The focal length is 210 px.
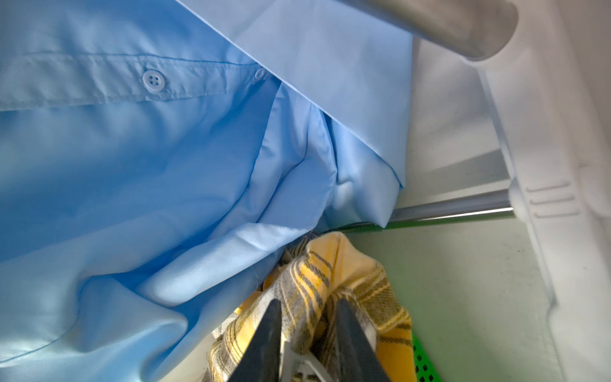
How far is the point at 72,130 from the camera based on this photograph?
136 mm

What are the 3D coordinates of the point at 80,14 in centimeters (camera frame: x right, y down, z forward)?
(-12.7, -9.1, 11.9)

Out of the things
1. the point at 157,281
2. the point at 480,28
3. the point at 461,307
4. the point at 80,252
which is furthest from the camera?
the point at 461,307

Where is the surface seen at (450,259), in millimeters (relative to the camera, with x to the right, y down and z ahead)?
(120, 55, 179)

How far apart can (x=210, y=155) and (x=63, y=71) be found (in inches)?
3.81

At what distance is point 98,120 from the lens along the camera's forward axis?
141mm

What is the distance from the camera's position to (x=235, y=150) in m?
0.210

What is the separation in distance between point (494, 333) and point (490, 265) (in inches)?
1.87

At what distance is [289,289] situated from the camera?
107 millimetres

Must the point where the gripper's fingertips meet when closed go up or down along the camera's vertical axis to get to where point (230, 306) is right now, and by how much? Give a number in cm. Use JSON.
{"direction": "down", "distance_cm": 4.2}

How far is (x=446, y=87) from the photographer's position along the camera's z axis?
0.549ft

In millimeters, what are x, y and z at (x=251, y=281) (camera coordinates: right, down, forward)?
(-50, 76, 191)

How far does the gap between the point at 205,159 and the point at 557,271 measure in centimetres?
23.7

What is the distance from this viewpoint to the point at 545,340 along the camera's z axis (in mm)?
134

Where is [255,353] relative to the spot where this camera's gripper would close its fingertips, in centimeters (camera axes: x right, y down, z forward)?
(-1.7, -0.4, -3.0)

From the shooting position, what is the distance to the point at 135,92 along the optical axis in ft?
0.471

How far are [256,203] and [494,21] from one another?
189mm

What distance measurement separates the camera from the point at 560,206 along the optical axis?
0.316 feet

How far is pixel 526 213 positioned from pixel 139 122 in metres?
0.244

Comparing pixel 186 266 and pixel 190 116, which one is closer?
pixel 186 266

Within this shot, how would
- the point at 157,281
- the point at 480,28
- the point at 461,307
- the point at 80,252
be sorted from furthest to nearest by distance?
the point at 461,307 > the point at 157,281 > the point at 80,252 > the point at 480,28

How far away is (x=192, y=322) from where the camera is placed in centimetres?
16.6

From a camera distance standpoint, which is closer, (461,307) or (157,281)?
(157,281)

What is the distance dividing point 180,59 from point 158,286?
151 millimetres

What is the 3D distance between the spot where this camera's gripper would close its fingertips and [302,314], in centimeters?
0.3

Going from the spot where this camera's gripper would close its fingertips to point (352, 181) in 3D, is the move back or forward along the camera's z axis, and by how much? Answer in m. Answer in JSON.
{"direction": "forward", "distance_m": 0.077}

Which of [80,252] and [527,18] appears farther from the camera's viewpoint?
[80,252]
